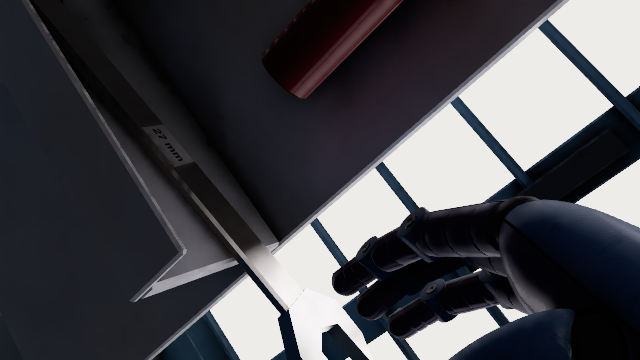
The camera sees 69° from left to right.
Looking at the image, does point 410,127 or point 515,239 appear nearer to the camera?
point 515,239

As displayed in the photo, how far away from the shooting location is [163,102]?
278 mm

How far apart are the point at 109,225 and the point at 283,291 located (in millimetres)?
89

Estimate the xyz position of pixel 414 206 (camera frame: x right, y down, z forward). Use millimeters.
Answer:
(94, 26, 465)

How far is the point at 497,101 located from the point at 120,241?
0.42 m

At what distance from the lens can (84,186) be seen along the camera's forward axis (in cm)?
18.7

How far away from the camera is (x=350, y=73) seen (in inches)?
9.73

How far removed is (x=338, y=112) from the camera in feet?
0.82

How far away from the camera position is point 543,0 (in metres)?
0.21

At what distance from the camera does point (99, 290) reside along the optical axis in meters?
0.34

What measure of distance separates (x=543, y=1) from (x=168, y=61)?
217 mm

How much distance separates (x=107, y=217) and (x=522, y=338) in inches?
6.17

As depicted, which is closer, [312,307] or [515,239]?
[515,239]

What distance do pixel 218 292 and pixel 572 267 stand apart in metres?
0.24

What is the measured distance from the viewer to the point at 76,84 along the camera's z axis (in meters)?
0.19

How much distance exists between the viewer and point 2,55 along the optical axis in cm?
20.6

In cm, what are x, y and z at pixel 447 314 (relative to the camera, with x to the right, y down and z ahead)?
(5.7, 6.0, 20.9)

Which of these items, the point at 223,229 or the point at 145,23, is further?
the point at 145,23

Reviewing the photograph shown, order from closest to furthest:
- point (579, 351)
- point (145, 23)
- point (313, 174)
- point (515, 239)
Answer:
1. point (579, 351)
2. point (515, 239)
3. point (313, 174)
4. point (145, 23)

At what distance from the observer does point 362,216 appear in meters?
0.56

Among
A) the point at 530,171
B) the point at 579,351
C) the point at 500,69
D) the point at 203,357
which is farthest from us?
the point at 203,357

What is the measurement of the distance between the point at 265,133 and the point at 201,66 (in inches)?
2.45

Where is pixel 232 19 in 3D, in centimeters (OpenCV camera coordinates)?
(-5.2, -9.5, 27.7)
